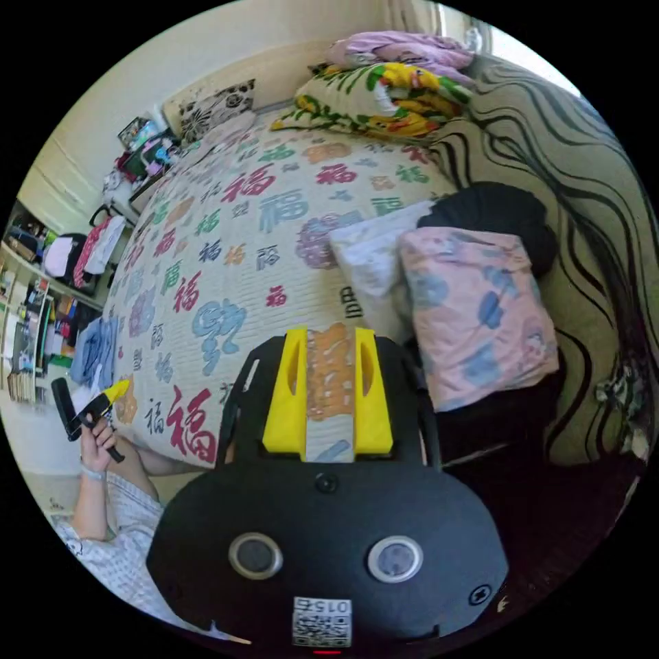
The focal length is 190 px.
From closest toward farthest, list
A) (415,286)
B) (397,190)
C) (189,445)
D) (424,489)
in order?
(424,489) < (415,286) < (189,445) < (397,190)

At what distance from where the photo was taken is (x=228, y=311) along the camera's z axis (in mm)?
328

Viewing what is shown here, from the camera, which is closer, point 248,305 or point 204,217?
point 248,305

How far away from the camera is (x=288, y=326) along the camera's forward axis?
304 millimetres

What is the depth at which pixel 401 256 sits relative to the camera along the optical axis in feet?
0.698

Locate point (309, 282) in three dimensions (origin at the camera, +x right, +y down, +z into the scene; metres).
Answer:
(-0.036, -0.088, 0.317)

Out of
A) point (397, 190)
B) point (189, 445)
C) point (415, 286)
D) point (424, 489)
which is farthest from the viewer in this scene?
point (397, 190)

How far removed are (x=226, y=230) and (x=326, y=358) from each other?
38.9cm

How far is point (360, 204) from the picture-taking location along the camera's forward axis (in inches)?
13.88

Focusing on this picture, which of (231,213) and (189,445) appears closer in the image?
(189,445)

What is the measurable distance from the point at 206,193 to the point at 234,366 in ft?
2.024

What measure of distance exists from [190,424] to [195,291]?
0.277 metres

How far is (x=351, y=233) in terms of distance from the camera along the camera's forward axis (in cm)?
28.1

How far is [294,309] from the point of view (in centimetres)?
30.9

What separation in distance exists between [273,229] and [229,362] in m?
0.279

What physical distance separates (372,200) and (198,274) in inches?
16.53

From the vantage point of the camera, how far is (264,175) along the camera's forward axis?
43.1 centimetres

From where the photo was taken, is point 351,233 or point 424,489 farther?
point 351,233

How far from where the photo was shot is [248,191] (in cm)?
41.9

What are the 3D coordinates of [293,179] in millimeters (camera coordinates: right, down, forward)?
(-97, -405, 404)

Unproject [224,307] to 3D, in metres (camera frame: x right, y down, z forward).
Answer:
(-0.203, -0.052, 0.333)

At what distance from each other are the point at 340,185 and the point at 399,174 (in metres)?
0.160

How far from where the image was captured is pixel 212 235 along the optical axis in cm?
39.1
